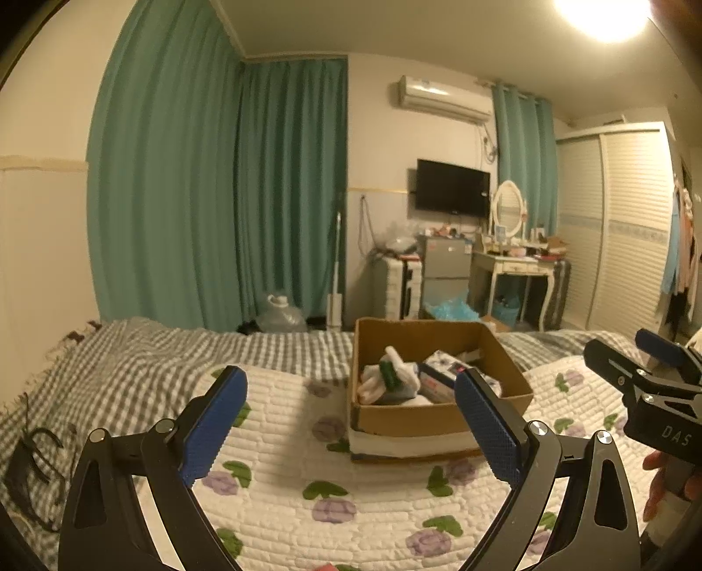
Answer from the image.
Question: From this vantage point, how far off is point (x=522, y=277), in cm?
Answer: 210.5 cm

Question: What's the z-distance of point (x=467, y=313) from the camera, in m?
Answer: 1.509 m

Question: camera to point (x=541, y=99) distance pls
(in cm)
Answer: 164.8 cm

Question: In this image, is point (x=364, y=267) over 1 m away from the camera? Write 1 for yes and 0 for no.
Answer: 1

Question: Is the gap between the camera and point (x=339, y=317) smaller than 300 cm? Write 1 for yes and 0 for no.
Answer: 1

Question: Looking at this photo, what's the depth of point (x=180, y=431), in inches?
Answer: 2.5 in

